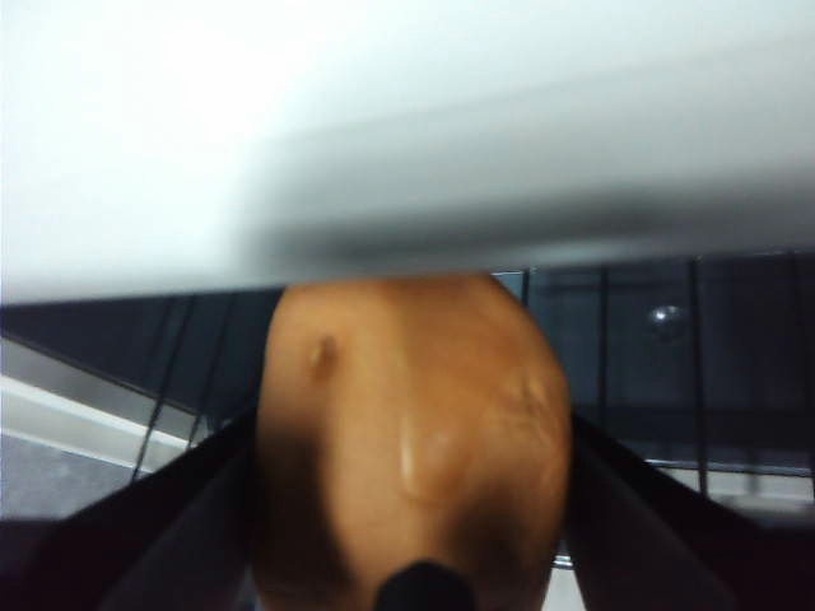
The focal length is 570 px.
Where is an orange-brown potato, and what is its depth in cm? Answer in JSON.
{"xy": [414, 433], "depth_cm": 8.2}
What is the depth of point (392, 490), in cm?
8.1
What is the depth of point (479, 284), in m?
0.095
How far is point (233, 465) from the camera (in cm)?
9.9
